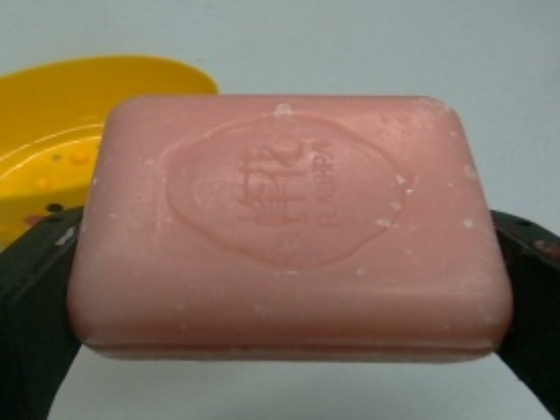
Estimate the pink soap bar at (288, 239)'s real width, not how big it looks in the image. Round it. -> approx. 5 centimetres
How far from the camera would you say the pink soap bar at (288, 239) is? Round it. -> approx. 7 centimetres
